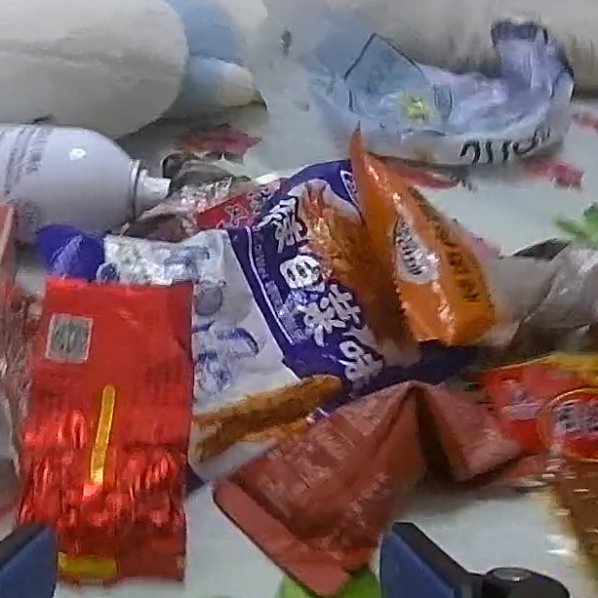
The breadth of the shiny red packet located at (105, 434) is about 54 mm.
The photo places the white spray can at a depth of 332 mm.
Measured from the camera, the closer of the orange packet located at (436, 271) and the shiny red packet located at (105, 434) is the shiny red packet.
